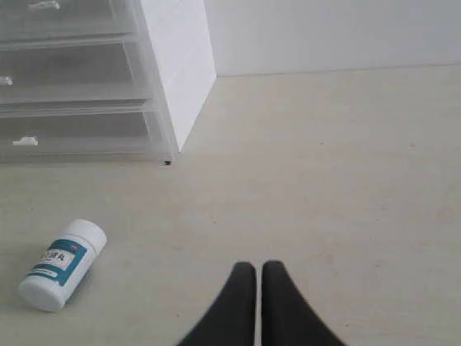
The real-world width of the bottle at 63,264 is close to 3.7 cm.
The bottle at 63,264 has a depth from the camera of 33.0 cm.
